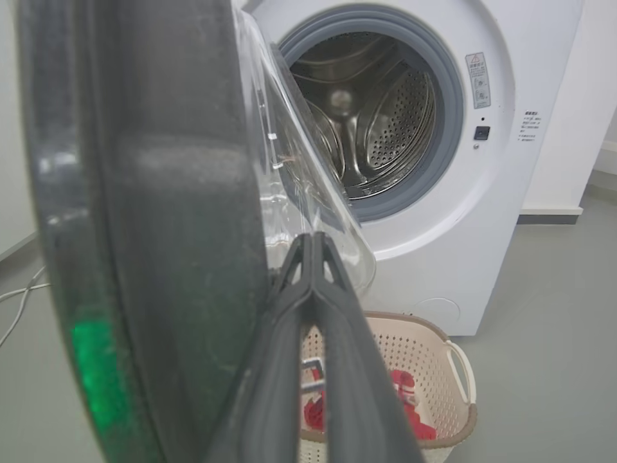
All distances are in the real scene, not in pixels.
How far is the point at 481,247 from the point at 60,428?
0.857m

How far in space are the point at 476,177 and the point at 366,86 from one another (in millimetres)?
439

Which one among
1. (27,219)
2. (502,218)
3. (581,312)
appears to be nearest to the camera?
(502,218)

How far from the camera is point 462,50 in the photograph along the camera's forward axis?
446mm

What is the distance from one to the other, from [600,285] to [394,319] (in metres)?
0.755

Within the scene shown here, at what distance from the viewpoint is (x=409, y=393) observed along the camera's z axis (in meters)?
0.527

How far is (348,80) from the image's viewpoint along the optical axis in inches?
32.36

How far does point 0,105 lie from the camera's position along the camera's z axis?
916 millimetres

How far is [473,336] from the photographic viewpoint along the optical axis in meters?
0.755

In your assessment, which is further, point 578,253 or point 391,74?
point 578,253

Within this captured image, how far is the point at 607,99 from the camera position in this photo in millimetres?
995

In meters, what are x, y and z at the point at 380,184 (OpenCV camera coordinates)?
(0.137, -0.091, 0.603)

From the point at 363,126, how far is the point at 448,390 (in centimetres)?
67.2

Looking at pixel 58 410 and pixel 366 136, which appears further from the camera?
pixel 366 136

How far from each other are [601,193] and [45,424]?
214.3 cm

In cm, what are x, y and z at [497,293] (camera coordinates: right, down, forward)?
(53.3, 17.6, 88.0)

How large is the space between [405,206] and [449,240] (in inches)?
4.19

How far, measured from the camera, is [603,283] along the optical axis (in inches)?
35.50

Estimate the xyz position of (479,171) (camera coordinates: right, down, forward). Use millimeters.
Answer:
(295, -104, 534)

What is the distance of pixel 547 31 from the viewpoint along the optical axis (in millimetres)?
412

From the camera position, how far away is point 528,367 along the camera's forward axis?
0.674m

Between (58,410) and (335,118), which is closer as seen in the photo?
(58,410)

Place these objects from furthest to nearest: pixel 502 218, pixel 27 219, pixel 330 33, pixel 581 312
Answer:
1. pixel 27 219
2. pixel 581 312
3. pixel 502 218
4. pixel 330 33
